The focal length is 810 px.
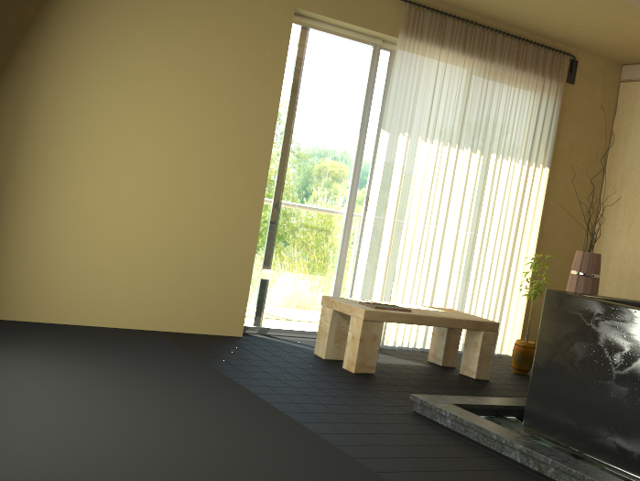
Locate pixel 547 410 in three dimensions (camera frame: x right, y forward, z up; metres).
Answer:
(1.11, 4.01, -0.83)

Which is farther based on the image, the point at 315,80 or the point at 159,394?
the point at 315,80

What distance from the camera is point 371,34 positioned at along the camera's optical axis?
6.04m

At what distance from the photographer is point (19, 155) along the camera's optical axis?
188 inches

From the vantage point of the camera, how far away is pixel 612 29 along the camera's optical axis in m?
6.21

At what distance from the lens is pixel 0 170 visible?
15.5ft

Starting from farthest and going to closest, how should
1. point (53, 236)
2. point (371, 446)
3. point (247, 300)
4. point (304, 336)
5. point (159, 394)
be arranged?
point (304, 336) > point (247, 300) > point (53, 236) > point (159, 394) > point (371, 446)

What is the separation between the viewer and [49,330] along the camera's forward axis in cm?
477

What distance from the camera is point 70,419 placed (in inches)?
123

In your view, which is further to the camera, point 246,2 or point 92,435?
point 246,2

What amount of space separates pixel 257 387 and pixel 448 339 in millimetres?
2031

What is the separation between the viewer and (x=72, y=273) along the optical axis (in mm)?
5018

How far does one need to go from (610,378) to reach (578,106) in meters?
3.87

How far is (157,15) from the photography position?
201 inches

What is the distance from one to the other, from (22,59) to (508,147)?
3.82 m

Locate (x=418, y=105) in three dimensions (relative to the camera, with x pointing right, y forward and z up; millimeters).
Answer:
(745, 6153, 1017)

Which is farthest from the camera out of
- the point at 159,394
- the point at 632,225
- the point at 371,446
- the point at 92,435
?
the point at 632,225

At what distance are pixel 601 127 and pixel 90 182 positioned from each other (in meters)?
4.52

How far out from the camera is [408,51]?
606 centimetres

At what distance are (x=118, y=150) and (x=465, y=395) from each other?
2620 mm

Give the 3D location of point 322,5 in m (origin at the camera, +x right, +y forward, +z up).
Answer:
(0.02, 5.69, 1.65)

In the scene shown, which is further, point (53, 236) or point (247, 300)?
point (247, 300)

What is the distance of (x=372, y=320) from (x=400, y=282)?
1.25 meters
